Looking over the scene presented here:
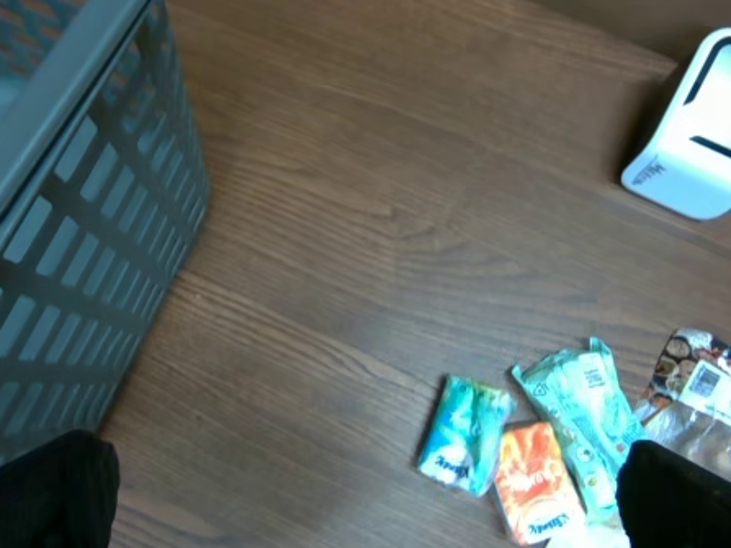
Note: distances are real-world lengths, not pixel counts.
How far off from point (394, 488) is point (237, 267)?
0.21 m

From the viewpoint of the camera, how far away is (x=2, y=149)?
0.511 feet

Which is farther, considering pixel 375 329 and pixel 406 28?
pixel 406 28

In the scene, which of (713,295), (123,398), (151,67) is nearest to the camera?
(151,67)

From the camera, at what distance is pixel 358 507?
39.6 cm

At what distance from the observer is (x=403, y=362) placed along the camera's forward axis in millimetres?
424

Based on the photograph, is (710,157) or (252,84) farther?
(252,84)

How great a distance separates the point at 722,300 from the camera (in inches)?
17.70

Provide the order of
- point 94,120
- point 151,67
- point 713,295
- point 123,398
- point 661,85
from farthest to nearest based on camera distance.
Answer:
point 661,85, point 713,295, point 123,398, point 151,67, point 94,120

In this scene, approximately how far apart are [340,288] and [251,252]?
80 mm

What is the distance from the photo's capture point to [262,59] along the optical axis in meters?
0.48

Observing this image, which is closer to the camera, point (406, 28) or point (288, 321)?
point (288, 321)

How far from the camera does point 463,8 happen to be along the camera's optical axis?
20.02 inches

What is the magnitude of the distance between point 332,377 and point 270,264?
0.345 feet

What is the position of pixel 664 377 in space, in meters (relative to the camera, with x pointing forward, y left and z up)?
(0.429, -0.243, -0.084)

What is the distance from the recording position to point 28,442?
0.27m

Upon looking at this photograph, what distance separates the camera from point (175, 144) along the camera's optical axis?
294 mm

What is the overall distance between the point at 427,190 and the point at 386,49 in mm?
144

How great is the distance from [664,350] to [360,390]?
0.830ft

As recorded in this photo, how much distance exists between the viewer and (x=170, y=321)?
0.42 meters

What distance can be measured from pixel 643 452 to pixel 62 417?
309 mm

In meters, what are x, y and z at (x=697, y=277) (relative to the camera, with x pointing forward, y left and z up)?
(0.453, -0.285, -0.003)

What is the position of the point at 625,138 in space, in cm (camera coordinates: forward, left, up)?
(48.3, -23.7, 12.4)
